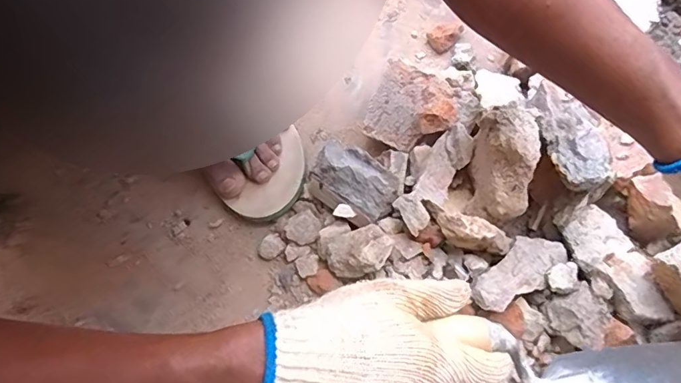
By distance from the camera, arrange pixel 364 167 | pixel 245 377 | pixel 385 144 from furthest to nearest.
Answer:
pixel 385 144
pixel 364 167
pixel 245 377

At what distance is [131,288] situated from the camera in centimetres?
51.6

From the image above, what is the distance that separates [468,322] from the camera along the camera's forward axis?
327 mm

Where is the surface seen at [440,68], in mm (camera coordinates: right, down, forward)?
(120, -147, 572)

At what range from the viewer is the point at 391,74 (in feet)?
1.731

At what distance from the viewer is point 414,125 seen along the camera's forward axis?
52.9 centimetres

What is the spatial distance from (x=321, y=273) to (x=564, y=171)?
0.827 feet

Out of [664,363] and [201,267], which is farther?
[201,267]

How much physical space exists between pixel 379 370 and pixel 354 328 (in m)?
0.027

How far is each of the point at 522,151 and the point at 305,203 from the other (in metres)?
0.228

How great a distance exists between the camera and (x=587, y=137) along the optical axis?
17.21 inches

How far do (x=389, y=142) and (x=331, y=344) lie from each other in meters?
0.297

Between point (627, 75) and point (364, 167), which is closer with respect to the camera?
point (627, 75)

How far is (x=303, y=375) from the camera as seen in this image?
0.888ft

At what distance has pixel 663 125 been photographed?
0.902 feet

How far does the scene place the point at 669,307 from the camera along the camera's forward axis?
44.6 centimetres

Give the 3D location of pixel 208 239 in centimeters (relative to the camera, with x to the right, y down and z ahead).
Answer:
(-14.3, 5.2, 53.4)

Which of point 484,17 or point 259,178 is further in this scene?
point 259,178

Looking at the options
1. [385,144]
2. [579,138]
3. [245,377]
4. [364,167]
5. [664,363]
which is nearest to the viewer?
[245,377]

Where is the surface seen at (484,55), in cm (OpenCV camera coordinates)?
(17.4, -16.5, 57.9)

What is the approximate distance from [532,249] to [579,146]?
10.5 cm

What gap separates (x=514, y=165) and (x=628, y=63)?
6.39 inches

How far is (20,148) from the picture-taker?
0.546 metres
